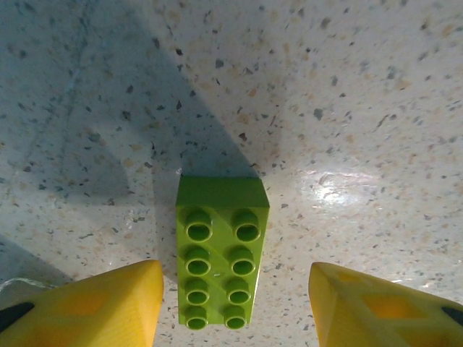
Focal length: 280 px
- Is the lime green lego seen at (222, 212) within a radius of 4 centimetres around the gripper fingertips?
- yes
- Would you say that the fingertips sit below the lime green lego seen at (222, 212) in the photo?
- yes
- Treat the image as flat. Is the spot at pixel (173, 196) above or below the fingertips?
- above
